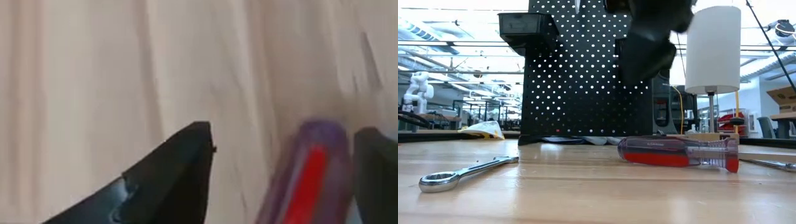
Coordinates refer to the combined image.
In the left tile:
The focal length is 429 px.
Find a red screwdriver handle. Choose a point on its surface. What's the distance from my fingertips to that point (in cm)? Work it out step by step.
Where the fingertips would meet: at (283, 136), depth ≈ 10.9 cm
Red screwdriver handle: at (300, 210), depth ≈ 17.5 cm
Forward = object depth - fingertip depth = 17.5 - 10.9 = 6.6 cm
Right of the fingertips ≈ 1.3 cm
Down from the fingertips ≈ 4.2 cm
Straight-line distance = √(forward² + right² + down²) = √(6.6² + 1.3² + 4.2²) = 7.9 cm
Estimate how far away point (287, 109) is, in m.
0.200
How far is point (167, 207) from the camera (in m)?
0.065
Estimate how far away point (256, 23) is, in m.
0.209
